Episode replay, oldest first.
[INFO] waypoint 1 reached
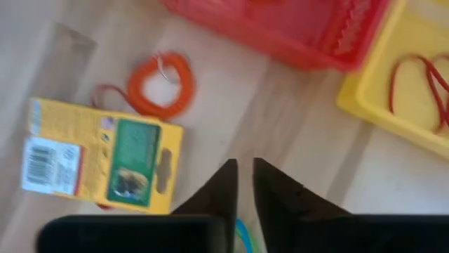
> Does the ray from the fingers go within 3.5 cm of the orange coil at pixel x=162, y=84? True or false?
false
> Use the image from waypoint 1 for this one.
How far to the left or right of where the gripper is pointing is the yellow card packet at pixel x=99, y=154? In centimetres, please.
10.4 cm to the left
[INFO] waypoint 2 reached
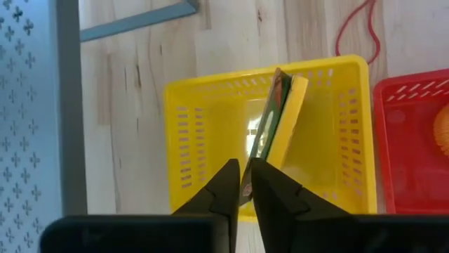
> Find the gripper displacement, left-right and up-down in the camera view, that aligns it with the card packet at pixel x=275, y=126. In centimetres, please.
1.5 cm to the right, 1.7 cm up
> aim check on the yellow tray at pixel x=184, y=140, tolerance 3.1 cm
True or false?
false
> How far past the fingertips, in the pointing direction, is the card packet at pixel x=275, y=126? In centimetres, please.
around 1.2 cm
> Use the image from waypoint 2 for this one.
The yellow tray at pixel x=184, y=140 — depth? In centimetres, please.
around 20.5 cm
